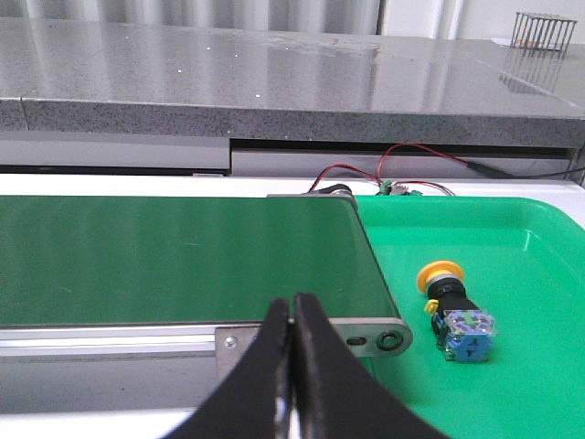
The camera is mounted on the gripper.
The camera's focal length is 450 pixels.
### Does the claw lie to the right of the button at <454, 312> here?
No

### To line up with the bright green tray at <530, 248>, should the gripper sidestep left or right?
Right

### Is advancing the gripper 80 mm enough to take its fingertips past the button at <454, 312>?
No

